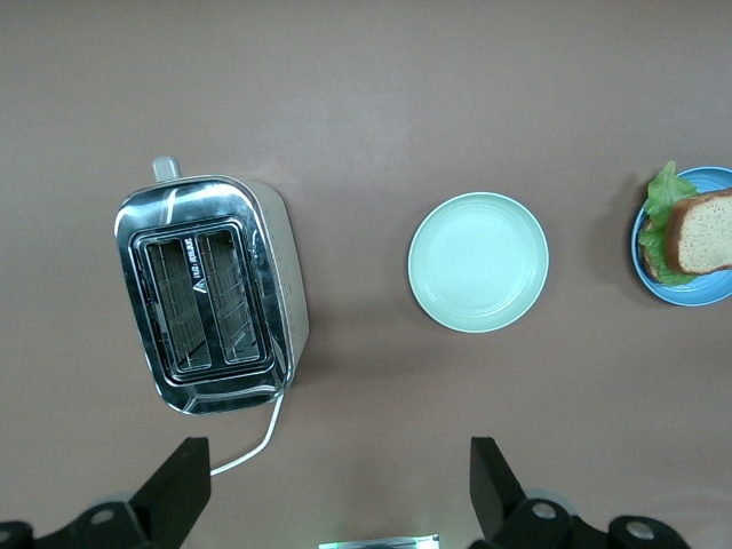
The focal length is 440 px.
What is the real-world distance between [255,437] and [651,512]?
65.6 centimetres

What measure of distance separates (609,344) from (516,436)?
7.86 inches

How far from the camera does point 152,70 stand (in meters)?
0.581

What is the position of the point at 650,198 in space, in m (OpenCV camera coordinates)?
(0.388, -0.112, 0.608)

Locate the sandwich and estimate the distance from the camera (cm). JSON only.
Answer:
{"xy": [700, 233], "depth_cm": 58.6}

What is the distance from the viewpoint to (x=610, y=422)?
0.692 metres

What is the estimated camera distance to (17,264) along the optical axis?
61.9cm

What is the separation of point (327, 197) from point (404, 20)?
0.253 meters

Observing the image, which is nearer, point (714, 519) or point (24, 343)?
point (24, 343)

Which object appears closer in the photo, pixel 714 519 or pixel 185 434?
pixel 185 434

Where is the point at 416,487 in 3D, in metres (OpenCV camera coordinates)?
(0.075, 0.331, 0.701)

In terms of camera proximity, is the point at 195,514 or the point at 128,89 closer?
the point at 195,514

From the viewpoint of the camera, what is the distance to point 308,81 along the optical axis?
0.590 metres

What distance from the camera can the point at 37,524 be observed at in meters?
0.690

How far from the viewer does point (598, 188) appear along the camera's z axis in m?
0.628

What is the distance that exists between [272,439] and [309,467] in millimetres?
73

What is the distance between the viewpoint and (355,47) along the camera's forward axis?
0.584m

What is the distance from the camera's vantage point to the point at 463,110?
23.74 inches
